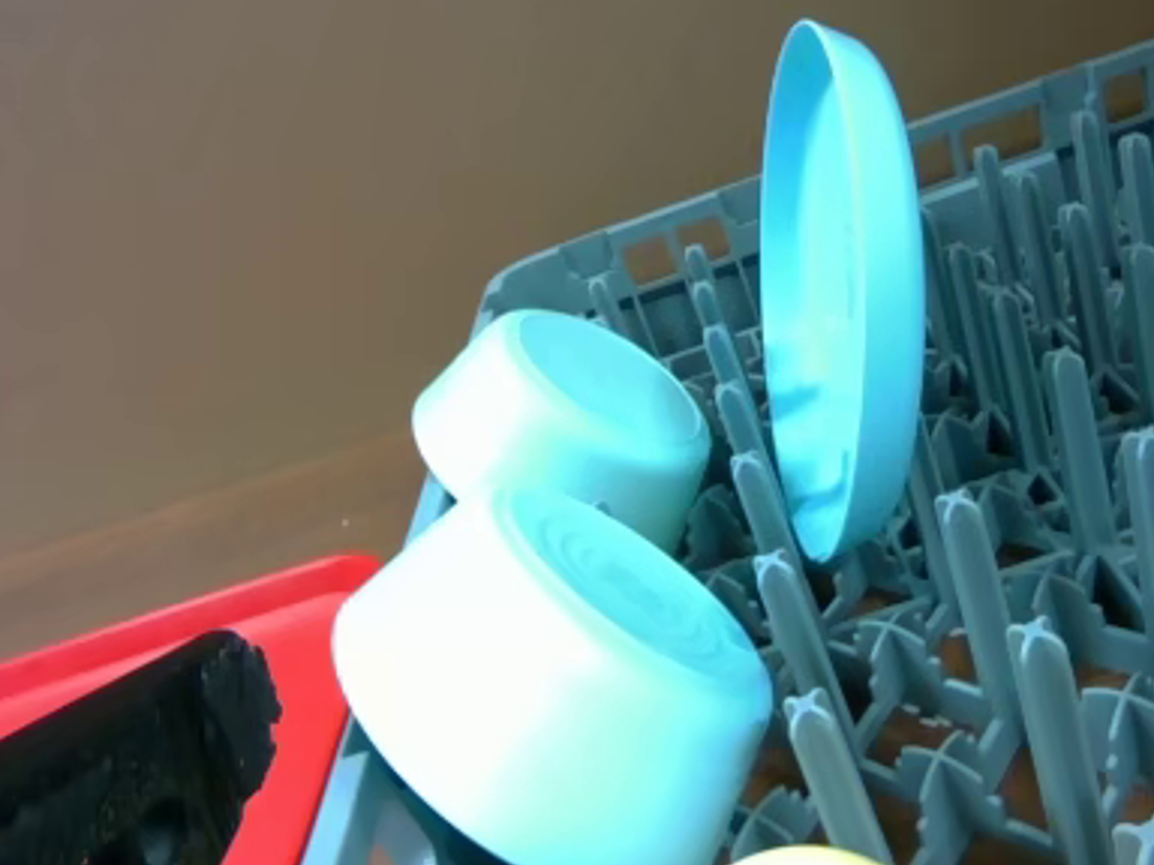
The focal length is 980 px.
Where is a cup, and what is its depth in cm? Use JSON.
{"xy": [557, 412], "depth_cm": 33.7}
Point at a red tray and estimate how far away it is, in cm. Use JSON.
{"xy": [283, 608], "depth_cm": 49.1}
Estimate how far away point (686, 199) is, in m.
0.546
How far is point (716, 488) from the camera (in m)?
0.394
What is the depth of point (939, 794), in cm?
26.0
